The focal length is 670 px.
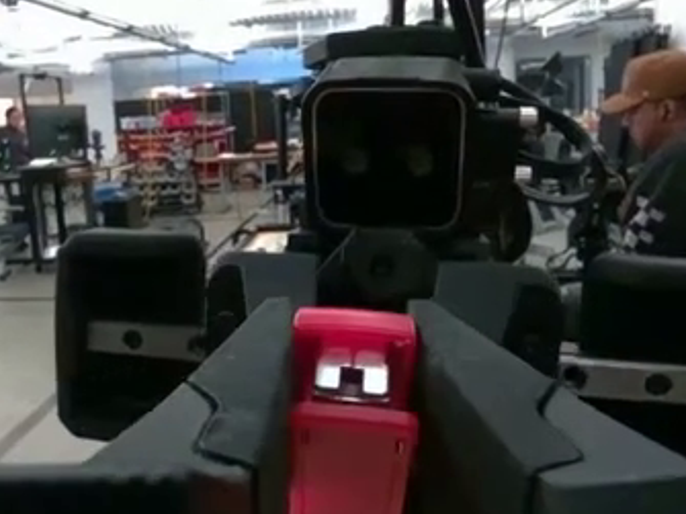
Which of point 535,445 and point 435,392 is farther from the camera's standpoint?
point 435,392

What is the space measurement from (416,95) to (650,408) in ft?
0.34

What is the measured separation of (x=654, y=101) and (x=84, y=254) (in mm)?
2003

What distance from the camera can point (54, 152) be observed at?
5164 millimetres

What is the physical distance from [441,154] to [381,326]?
0.358ft

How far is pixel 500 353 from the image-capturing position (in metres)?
0.09

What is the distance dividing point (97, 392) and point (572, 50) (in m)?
5.37

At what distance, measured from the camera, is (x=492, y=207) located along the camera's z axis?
0.664 feet

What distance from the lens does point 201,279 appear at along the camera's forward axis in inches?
7.56

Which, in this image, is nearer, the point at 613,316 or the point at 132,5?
the point at 613,316

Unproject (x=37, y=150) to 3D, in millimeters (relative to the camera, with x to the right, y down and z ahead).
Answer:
(-2465, -858, 5126)

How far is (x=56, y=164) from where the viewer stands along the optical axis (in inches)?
201.52

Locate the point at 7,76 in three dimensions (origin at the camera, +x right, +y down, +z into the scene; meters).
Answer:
(-2.749, -1.473, 5.141)

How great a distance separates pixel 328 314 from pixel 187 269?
102 mm

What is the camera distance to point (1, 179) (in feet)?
16.78

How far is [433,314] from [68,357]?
134mm

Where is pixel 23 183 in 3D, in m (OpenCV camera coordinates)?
(-2.603, -0.599, 5.169)

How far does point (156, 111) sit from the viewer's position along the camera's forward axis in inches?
210.80

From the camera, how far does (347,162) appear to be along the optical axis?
0.632 feet

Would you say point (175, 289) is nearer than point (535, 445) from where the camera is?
No

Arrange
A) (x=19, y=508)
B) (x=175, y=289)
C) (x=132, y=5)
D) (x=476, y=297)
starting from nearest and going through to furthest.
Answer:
(x=19, y=508), (x=476, y=297), (x=175, y=289), (x=132, y=5)

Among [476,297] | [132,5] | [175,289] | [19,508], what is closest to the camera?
[19,508]

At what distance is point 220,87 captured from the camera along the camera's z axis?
5331 mm
